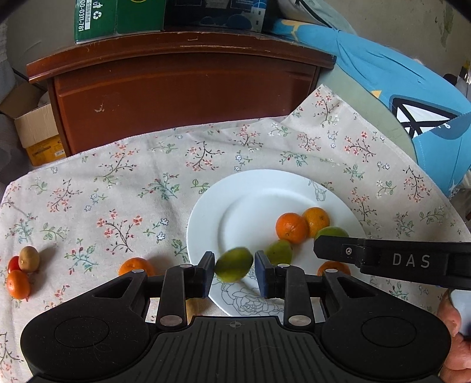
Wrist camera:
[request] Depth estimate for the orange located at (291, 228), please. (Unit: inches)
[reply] Its depth is about 8.2 inches.
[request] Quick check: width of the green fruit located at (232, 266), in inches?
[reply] Approximately 1.0 inches.
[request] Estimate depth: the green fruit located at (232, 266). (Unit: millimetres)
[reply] I'd estimate 138 millimetres.
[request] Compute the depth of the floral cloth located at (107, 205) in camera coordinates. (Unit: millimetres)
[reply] Approximately 226 millimetres.
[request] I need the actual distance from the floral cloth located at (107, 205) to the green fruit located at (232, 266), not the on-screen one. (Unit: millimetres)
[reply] ~177 millimetres
